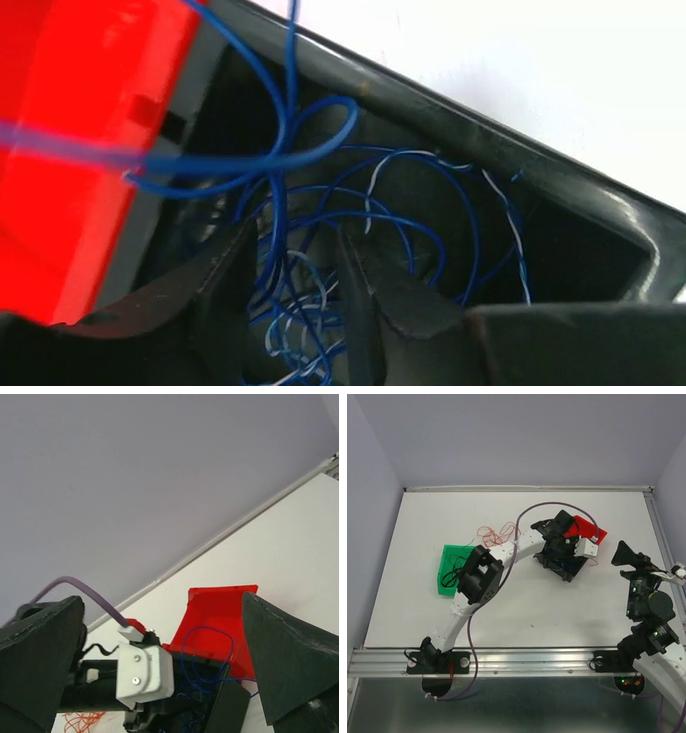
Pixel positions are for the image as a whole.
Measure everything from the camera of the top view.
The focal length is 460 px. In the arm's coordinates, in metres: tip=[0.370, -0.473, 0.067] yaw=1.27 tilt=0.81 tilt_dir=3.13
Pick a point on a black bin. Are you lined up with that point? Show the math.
Black bin: at (592, 208)
Going straight down, the gripper lands at: (324, 209)
Gap right in the picture ≈ 0.077 m
Gap up in the picture ≈ 0.016 m
Picture right, in the arm's axes = (cos(yaw), sin(yaw)) = (cos(1.27), sin(1.27)) = (0.296, 0.955)
Picture up, in the arm's axes = (-sin(yaw), cos(yaw)) = (-0.955, 0.296)
Move = gap right × picture right + gap up × picture up = 0.077 × (0.296, 0.955) + 0.016 × (-0.955, 0.296) = (0.008, 0.078) m
New position = tip + move = (0.370, -0.473) + (0.008, 0.078) = (0.378, -0.395) m
Distance to move = √(0.008² + 0.078²) = 0.078 m
Lined up (within 0.02 m)? 0.078 ≥ 0.02, so no
